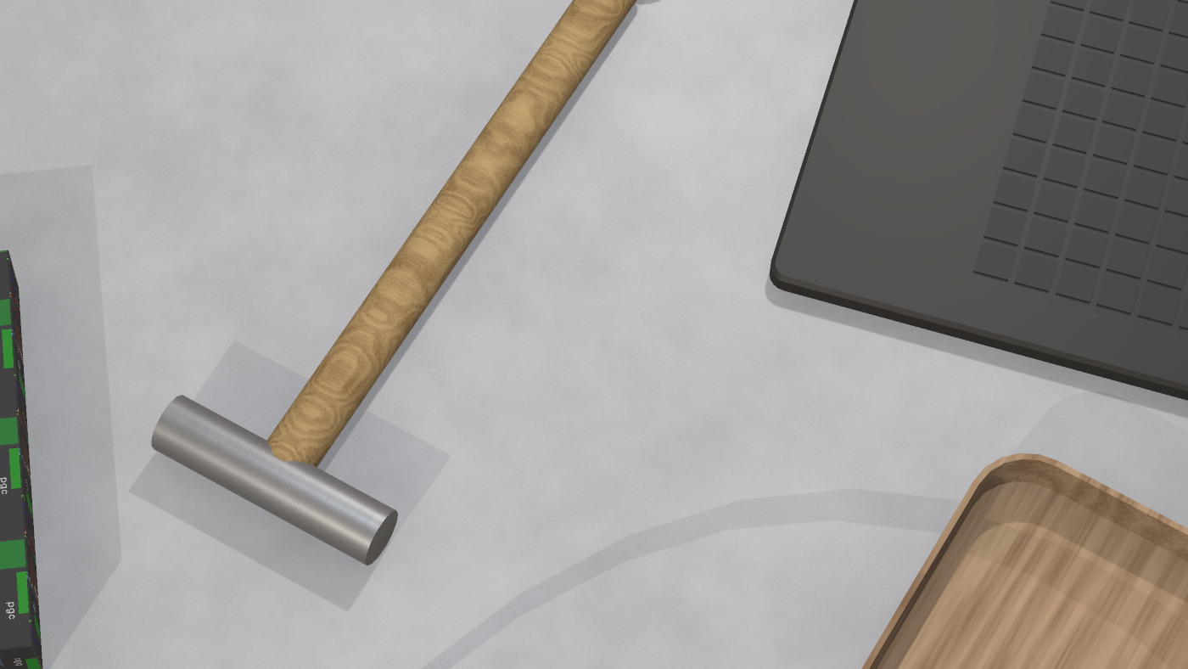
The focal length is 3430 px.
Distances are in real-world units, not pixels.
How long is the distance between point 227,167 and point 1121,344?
41.6cm

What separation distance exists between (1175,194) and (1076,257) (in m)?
0.06

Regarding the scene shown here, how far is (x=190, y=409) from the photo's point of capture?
149.4 centimetres

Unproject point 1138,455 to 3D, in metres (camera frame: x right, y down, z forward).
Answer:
(0.242, 0.054, 1.520)

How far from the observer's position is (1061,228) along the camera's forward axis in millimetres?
1558

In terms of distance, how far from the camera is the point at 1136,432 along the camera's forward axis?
5.004 feet

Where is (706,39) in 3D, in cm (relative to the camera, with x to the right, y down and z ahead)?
(5.3, -13.9, 161.8)

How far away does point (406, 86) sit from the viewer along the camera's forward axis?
5.258ft

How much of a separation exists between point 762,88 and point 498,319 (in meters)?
0.17

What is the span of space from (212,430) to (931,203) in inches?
13.55

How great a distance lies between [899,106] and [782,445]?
179 mm

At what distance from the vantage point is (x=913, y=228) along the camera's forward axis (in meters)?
1.56

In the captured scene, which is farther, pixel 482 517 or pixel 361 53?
pixel 361 53

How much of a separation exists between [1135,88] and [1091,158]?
4.4 cm

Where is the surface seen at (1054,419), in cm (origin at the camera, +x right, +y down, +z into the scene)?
(20.5, 3.8, 152.7)

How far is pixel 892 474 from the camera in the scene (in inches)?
59.59

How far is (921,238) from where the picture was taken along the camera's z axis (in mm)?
1556

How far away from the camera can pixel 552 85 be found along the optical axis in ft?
5.17

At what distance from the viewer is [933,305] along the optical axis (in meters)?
1.54

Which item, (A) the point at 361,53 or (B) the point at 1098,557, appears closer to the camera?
(B) the point at 1098,557
